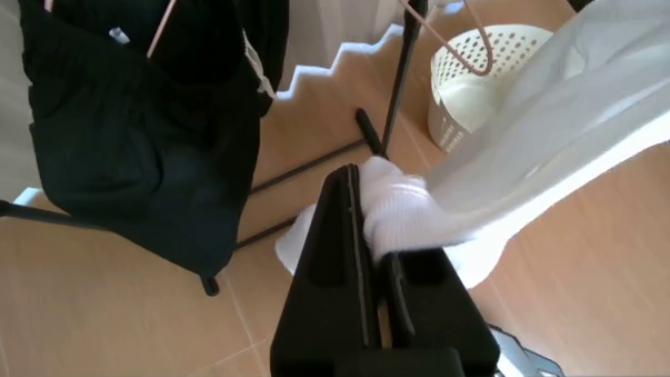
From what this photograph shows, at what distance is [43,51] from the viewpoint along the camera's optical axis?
0.888 feet

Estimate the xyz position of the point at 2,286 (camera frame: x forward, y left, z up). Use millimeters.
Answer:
(1309, 1213, -358)

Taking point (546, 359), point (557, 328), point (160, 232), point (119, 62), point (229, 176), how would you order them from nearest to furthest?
point (119, 62)
point (160, 232)
point (229, 176)
point (546, 359)
point (557, 328)

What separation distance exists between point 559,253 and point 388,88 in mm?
857

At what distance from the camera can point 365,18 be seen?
127.0 cm

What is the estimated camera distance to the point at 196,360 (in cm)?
122.7

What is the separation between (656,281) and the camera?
1.220 m

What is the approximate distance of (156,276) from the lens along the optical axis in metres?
1.298

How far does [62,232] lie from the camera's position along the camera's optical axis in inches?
52.76

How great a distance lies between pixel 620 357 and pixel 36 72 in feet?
5.239

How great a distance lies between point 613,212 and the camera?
4.204 ft

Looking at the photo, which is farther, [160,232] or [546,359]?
[546,359]

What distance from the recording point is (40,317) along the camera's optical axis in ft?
4.193

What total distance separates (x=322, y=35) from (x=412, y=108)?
44.0 centimetres

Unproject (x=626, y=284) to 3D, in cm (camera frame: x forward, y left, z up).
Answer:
(122.3, -98.7, -32.5)

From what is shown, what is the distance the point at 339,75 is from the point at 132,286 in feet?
3.617

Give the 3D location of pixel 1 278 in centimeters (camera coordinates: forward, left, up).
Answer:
(131.5, 122.3, -33.1)

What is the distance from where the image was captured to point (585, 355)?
117.9cm

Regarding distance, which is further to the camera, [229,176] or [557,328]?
[557,328]

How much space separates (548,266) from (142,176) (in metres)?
1.312

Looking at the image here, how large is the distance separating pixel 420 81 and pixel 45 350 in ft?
5.504

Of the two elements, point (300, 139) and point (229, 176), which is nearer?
point (229, 176)

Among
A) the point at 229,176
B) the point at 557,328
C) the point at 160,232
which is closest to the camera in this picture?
the point at 160,232
